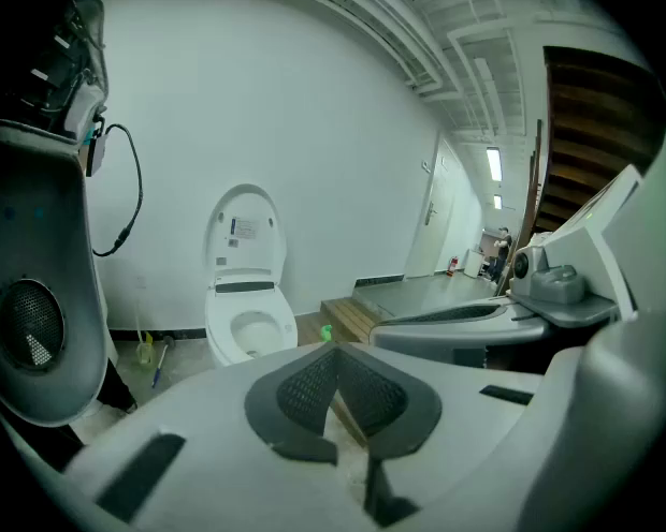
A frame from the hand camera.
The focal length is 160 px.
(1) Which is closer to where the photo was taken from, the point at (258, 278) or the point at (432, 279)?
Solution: the point at (258, 278)
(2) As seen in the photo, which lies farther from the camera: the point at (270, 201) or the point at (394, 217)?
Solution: the point at (394, 217)
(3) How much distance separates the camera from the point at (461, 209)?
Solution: 266 cm
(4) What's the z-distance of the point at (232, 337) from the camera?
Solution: 53 cm
